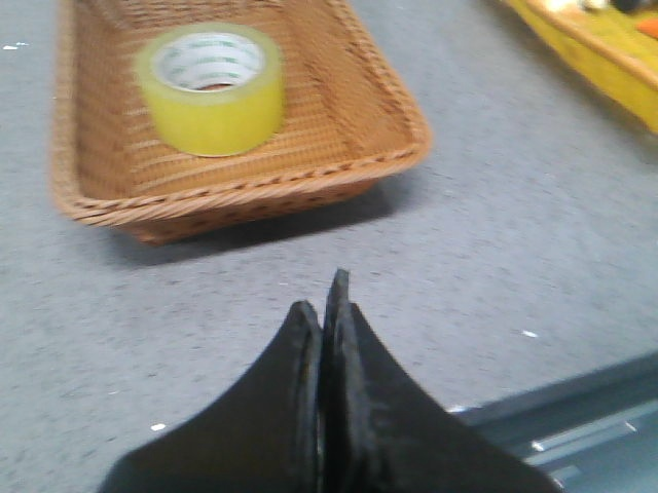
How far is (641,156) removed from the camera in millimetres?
424

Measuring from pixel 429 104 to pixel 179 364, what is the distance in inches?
12.37

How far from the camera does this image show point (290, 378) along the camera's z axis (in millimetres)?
78

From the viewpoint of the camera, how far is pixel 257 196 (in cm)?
30.1

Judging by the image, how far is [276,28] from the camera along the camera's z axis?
526 millimetres

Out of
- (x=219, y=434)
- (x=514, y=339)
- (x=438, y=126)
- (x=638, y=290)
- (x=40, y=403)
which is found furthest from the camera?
(x=438, y=126)

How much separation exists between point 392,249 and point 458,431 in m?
0.29

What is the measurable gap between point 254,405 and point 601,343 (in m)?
0.31

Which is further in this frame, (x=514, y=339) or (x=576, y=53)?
(x=576, y=53)

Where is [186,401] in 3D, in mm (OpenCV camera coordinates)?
(-81, 100, 286)

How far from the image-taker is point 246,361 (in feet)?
0.99

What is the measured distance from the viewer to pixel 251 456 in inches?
2.22

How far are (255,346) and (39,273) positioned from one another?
15.7 centimetres

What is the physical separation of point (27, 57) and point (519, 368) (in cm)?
52.2

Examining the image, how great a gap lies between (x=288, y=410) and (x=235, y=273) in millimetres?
281

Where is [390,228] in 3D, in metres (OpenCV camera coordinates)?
(0.044, 0.004, 0.370)

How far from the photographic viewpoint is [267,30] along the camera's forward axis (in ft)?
1.72

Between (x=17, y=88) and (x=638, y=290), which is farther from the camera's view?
(x=17, y=88)

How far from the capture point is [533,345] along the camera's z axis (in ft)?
1.03

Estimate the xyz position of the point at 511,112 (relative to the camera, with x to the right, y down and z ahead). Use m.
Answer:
(0.165, -0.101, 0.459)

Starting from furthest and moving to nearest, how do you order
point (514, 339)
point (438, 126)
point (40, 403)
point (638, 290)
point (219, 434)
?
point (438, 126) > point (638, 290) > point (514, 339) > point (40, 403) > point (219, 434)

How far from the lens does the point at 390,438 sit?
0.06 m

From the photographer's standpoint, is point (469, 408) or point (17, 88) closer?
point (469, 408)
